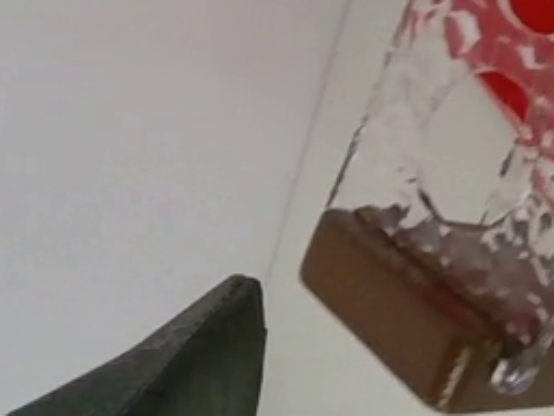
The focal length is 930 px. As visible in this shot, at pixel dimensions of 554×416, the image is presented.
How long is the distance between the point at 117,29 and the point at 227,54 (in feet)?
0.163

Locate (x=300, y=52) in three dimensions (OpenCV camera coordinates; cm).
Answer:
(1.2, -6.8, 41.2)

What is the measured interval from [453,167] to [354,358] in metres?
0.249

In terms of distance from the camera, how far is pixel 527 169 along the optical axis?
0.182 meters

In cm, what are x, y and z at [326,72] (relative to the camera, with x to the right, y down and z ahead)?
(2.4, -6.2, 42.5)

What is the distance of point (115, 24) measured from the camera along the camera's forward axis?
365 millimetres

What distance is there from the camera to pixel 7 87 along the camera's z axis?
0.363 m

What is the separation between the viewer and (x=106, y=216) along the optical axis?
1.389ft

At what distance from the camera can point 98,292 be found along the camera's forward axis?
0.450 meters

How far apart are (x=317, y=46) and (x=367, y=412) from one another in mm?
168

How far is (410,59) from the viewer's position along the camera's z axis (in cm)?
21.2

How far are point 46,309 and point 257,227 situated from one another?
0.339 feet

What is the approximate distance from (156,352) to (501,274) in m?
0.093

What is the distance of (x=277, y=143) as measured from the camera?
44.2cm

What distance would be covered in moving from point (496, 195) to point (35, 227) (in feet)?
0.866

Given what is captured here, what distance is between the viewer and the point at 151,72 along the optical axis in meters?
0.385

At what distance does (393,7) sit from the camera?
37.7 centimetres

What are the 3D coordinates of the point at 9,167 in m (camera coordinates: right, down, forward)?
(-0.101, -0.016, 0.385)
